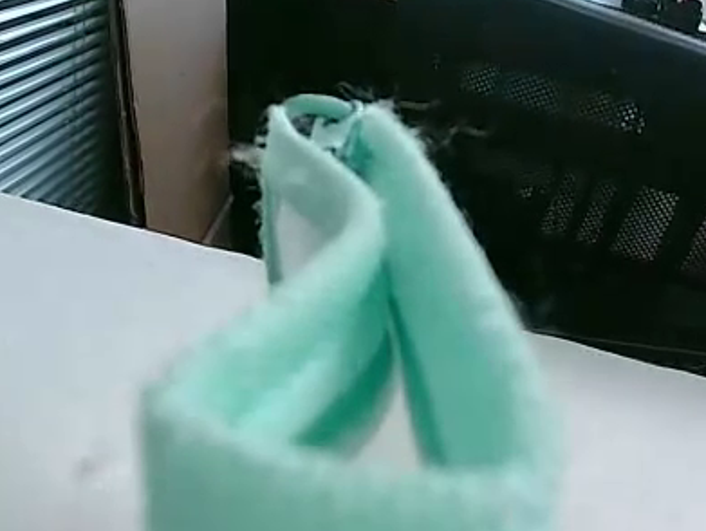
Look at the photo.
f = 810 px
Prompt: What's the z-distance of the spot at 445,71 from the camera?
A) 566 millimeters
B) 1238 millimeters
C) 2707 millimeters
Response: A)

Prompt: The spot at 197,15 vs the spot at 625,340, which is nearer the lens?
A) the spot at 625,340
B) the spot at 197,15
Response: A)

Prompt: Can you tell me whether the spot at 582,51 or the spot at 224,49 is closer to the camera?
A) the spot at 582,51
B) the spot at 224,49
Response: A)

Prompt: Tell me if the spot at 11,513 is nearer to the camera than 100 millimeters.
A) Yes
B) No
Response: B)

